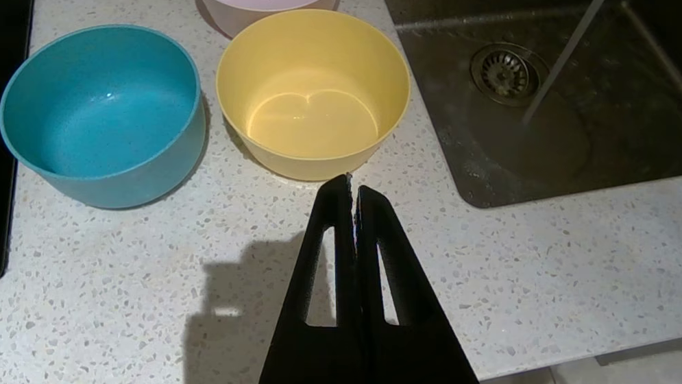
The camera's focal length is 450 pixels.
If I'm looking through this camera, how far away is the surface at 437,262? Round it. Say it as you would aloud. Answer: twenty-seven centimetres
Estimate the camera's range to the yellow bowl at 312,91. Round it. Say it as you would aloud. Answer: thirty-two centimetres
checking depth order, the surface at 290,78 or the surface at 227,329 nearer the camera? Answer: the surface at 227,329
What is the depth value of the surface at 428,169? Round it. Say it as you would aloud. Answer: thirty centimetres
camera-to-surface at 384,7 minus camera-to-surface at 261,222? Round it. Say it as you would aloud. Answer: twelve centimetres
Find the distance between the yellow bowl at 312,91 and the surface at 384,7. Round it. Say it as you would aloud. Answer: twelve centimetres
